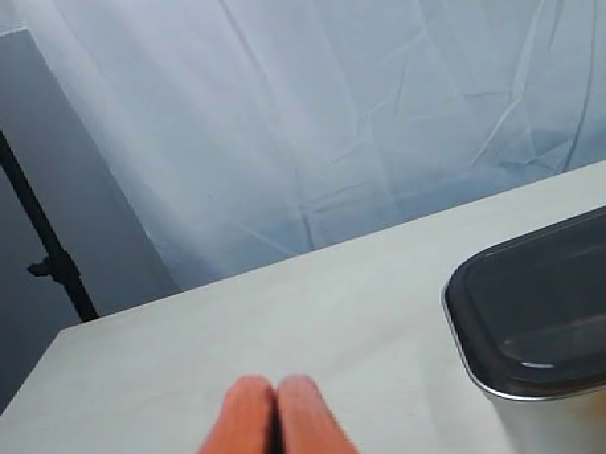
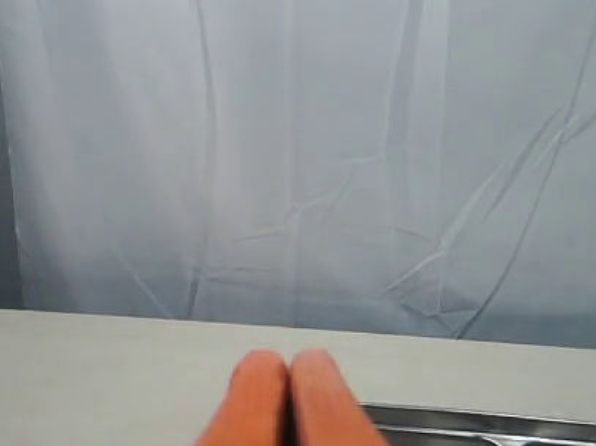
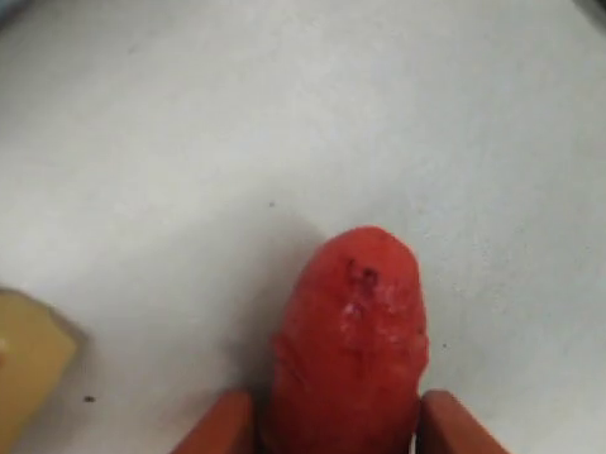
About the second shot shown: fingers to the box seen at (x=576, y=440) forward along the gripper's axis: 27.3 centimetres.
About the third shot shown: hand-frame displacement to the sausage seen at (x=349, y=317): 0.2 centimetres to the right, 3.2 centimetres up, 1.4 centimetres back.
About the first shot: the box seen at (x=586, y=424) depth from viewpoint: 31.6 centimetres.
